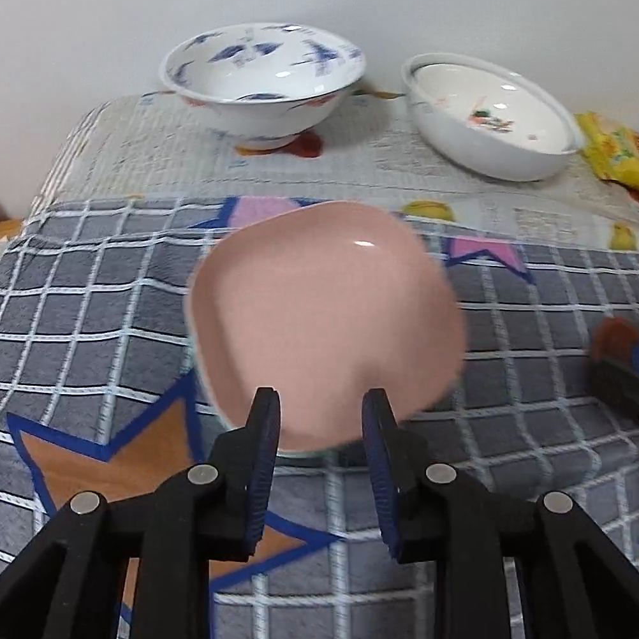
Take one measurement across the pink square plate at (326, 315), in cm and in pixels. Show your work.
Real size: about 14.6 cm
Edge pixels: (198, 370), (447, 281)
Size in pixels = sqrt((447 - 198)^2 + (370 - 281)^2) = 264 px
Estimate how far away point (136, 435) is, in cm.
18.8
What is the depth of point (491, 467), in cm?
19.7
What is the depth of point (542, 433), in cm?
22.0
